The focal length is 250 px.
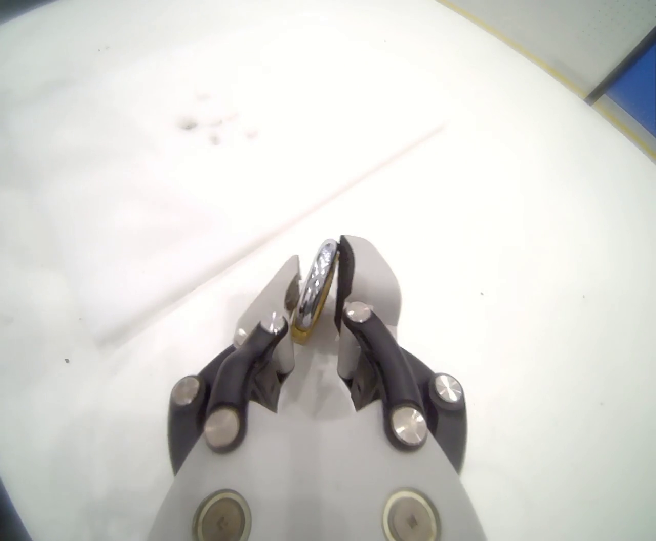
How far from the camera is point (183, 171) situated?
0.538 feet

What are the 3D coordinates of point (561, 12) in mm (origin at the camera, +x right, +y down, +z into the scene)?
(1330, -1384, 1164)

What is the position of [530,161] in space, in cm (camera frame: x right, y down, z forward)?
(19.0, -9.1, 21.7)

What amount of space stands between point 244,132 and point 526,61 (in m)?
0.376

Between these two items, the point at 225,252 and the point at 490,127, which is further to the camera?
the point at 490,127

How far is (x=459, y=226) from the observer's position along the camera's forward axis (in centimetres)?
17.8

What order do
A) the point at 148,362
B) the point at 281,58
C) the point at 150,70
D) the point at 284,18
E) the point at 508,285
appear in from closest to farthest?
the point at 148,362, the point at 508,285, the point at 150,70, the point at 281,58, the point at 284,18

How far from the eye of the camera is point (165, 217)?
0.493 feet

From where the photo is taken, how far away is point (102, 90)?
185mm

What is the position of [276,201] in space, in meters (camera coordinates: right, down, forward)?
(-0.032, -0.039, 0.165)

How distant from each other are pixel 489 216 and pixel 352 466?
0.196 m

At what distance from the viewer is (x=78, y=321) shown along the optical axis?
125mm

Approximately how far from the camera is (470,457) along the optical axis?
0.406 feet

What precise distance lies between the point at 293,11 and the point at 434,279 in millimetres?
334

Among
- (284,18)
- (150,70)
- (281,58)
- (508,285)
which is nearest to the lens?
(508,285)

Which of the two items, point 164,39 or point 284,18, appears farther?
point 284,18

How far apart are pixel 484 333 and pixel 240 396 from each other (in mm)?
150

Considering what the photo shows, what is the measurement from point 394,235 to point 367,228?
20 millimetres

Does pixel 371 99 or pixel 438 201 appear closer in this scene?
pixel 438 201

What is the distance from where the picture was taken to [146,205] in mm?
152

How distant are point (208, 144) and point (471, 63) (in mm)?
308

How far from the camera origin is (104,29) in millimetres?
218

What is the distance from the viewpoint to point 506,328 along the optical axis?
153mm
